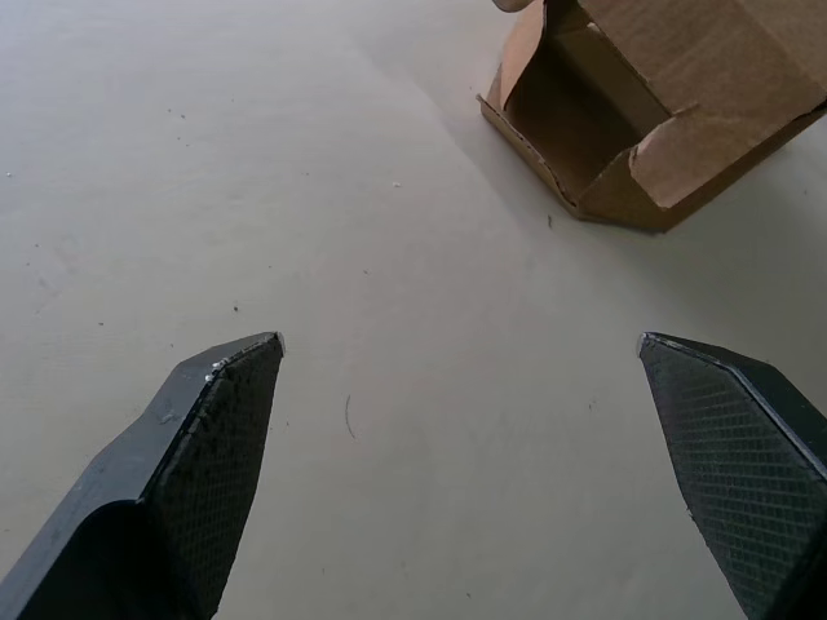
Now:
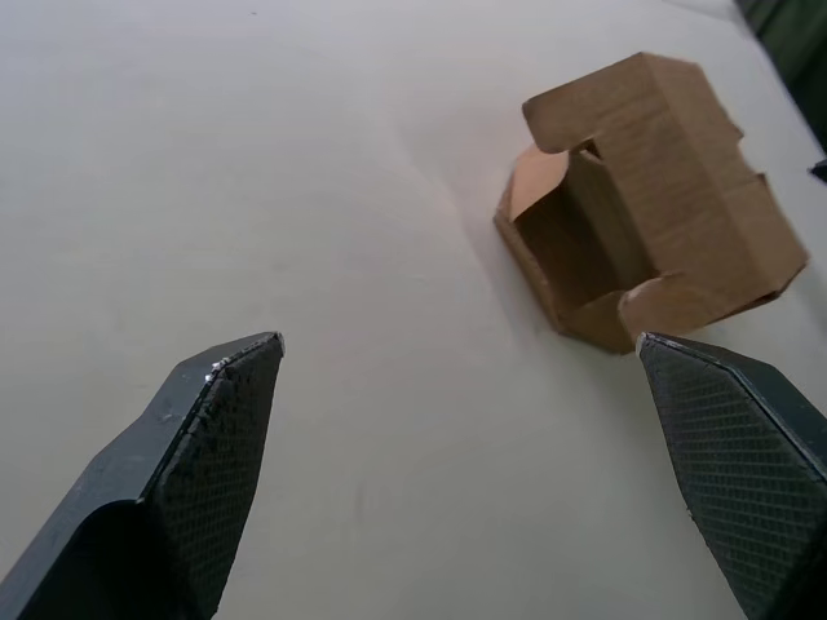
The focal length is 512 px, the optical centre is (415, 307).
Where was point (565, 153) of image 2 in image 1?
[536, 4]
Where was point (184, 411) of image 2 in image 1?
on the gripper
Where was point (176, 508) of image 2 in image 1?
on the gripper
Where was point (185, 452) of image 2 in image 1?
on the gripper
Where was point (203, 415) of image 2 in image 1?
on the gripper
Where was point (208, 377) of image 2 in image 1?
on the gripper
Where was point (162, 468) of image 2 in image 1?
on the gripper
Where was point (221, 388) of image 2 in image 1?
on the gripper
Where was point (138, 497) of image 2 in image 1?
on the gripper
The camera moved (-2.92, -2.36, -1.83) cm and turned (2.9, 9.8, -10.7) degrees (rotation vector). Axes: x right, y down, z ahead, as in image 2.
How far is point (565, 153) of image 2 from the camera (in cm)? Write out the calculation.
Match in image 1: (536, 4)
Lens distortion: small
Corrected for the turn = (536, 4) rotated by (-2.9, -9.8, 10.7) degrees = (493, 65)
Shift in y = 65 - 153 = -88 px
Pixels from centre = 65 - 307 = -242 px
Depth = (focal length * move down - pixels from centre * move ahead) / shift = (512 * (-2.36) - (-242) * (-1.83)) / (-88) = (-1208.32 - 442.86) / (-88) = -1651.18 / (-88) = 18.8 cm
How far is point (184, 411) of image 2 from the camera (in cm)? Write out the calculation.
Match in image 1: it moves with the camera, so can't triangulate
Depth: about 6.3 cm
